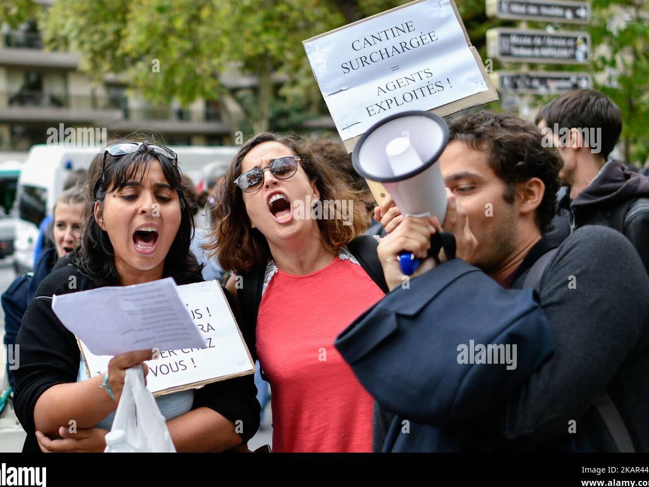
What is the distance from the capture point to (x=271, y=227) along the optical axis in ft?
8.24

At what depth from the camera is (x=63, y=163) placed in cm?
1340

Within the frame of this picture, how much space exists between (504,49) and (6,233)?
735 inches

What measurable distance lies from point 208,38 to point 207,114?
1389 inches

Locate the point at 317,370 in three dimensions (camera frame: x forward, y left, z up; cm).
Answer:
(233, 2, -43)

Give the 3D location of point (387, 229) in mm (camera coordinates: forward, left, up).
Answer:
(1918, -173, 40)

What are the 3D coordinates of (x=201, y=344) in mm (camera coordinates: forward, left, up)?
(1779, 314, -257)

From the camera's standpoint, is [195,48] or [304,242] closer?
[304,242]

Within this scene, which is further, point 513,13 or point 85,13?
point 85,13

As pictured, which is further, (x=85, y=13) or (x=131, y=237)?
(x=85, y=13)

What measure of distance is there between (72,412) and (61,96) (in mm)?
41853

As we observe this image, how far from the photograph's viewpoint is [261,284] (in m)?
2.58

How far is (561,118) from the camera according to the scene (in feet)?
11.7

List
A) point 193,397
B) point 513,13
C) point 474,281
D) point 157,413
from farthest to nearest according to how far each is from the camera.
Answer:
point 513,13
point 193,397
point 157,413
point 474,281

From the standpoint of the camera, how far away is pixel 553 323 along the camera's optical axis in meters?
1.48

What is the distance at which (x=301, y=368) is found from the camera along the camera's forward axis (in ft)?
7.59

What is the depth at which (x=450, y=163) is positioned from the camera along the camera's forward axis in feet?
5.97

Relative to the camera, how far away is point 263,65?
1040 inches

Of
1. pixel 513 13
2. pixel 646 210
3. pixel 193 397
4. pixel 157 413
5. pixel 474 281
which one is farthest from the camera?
pixel 513 13

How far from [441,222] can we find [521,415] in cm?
45

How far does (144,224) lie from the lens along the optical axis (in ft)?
7.55

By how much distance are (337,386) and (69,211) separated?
252cm

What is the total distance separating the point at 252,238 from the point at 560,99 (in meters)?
1.97
